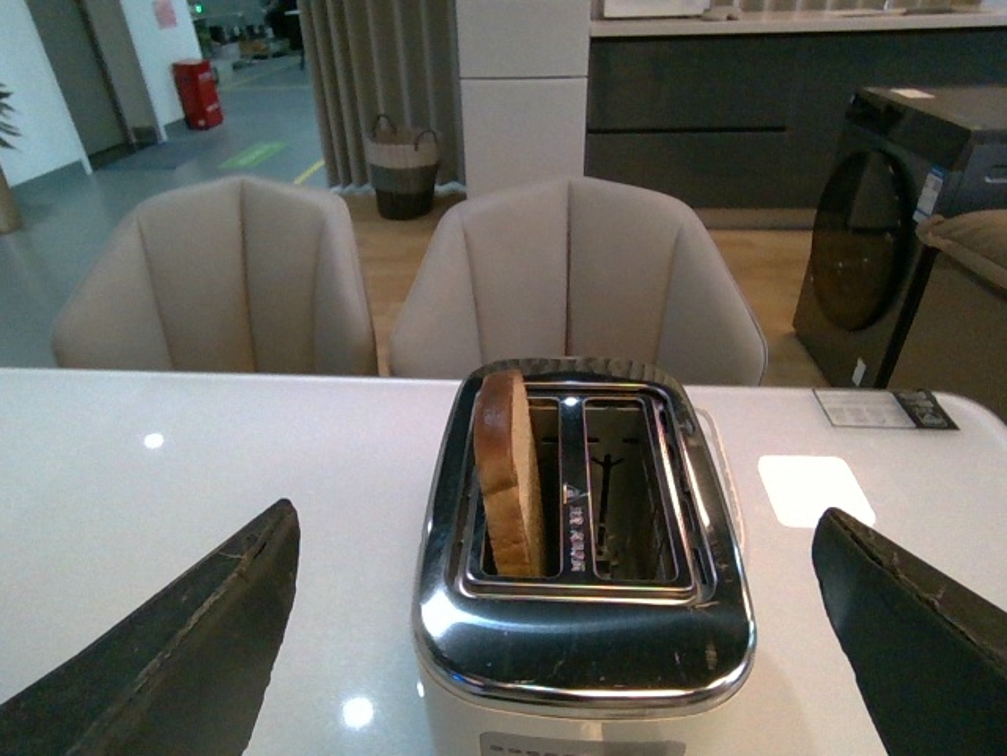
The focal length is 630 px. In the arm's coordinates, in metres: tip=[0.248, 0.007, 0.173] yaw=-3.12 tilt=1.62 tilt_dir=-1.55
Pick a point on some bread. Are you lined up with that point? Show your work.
Bread: at (510, 471)
Going straight down, the gripper lands: below the image
Gap right in the image ≈ -0.008 m
Gap up in the image ≈ 0.167 m
Image right, in the arm's axes = (cos(yaw), sin(yaw)) = (cos(-3.12), sin(-3.12)) = (-1.000, -0.022)
Image up, in the arm's axes = (-sin(yaw), cos(yaw)) = (0.022, -1.000)
Move = gap right × image right + gap up × image up = -0.008 × (-1.000, -0.022) + 0.167 × (0.022, -1.000) = (0.012, -0.167) m
New position = tip + move = (0.248, 0.007) + (0.012, -0.167) = (0.260, -0.160) m
Distance to move = √(0.012² + (-0.167)²) = 0.167 m
Lined up (within 0.02 m)? 0.167 ≥ 0.02, so no
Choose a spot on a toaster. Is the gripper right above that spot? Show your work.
Toaster: at (582, 629)
Going straight down, the gripper lands: below the image
Gap right in the image ≈ 0.020 m
Gap up in the image ≈ 0.107 m
Image right, in the arm's axes = (cos(yaw), sin(yaw)) = (cos(-3.12), sin(-3.12)) = (-1.000, -0.022)
Image up, in the arm's axes = (-sin(yaw), cos(yaw)) = (0.022, -1.000)
Move = gap right × image right + gap up × image up = 0.020 × (-1.000, -0.022) + 0.107 × (0.022, -1.000) = (-0.018, -0.107) m
New position = tip + move = (0.248, 0.007) + (-0.018, -0.107) = (0.230, -0.100) m
Distance to move = √((-0.018)² + (-0.107)²) = 0.109 m
Lined up (within 0.02 m)? 0.109 ≥ 0.02, so no
